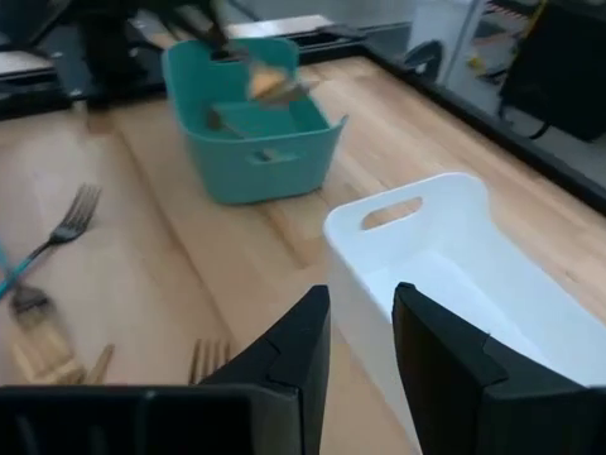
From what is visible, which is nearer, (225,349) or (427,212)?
(225,349)

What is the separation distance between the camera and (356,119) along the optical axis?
515 millimetres

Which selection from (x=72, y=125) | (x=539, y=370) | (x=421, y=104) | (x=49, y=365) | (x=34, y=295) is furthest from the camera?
(x=421, y=104)

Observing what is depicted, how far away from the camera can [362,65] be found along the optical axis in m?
0.635

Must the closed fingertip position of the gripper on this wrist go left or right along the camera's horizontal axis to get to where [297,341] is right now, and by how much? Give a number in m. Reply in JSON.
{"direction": "left", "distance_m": 0.018}

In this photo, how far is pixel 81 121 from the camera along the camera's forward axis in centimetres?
46.8

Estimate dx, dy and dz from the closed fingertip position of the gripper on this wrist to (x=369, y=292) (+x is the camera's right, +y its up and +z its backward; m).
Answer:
(0.021, -0.018, -0.122)

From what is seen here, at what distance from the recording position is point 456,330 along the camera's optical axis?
0.077m

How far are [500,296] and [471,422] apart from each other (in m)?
0.281

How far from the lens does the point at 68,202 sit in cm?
37.6

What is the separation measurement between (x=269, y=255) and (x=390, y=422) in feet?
0.521

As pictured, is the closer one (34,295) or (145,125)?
(34,295)

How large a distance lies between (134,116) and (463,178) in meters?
0.372

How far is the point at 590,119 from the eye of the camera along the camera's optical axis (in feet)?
6.724

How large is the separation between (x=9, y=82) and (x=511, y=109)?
242.1 cm

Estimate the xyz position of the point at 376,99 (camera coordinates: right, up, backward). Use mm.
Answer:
(102, 176, -558)

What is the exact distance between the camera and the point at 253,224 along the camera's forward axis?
14.61 inches

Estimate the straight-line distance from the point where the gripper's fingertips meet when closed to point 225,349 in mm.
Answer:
200

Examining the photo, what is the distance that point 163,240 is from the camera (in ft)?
1.151

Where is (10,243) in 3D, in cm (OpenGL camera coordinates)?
(-23.3, -1.3, -33.9)

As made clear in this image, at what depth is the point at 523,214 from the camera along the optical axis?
0.407m

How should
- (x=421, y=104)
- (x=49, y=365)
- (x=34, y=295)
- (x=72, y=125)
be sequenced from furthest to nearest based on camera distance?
(x=421, y=104) → (x=72, y=125) → (x=34, y=295) → (x=49, y=365)

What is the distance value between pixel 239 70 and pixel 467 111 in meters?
0.293

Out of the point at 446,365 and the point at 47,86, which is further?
the point at 47,86

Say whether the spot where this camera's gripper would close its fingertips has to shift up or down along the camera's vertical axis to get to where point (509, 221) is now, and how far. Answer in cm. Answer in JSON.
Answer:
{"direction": "up", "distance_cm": 2.5}

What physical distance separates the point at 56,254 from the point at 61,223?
0.032 meters

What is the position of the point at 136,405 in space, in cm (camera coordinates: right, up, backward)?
(-1.4, -1.5, -3.6)
